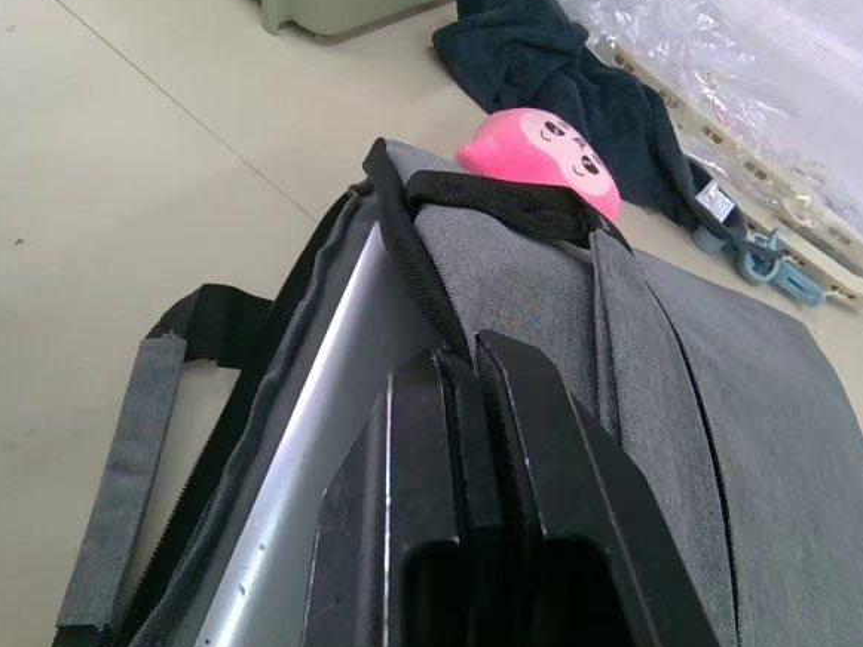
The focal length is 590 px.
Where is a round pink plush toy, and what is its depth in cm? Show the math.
Position in the image: (522, 144)
Edges: (477, 130), (611, 177)
Size in pixels = sqrt((611 - 477)**2 + (177 - 130)**2) = 142 px
Actual size ~ 8.3 cm
Distance from the camera = focal length * actual size / size in pixels = 590 * 8.3 / 142 = 34.5 cm
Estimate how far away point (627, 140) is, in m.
0.427
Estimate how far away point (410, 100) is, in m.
0.412
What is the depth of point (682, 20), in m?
0.490
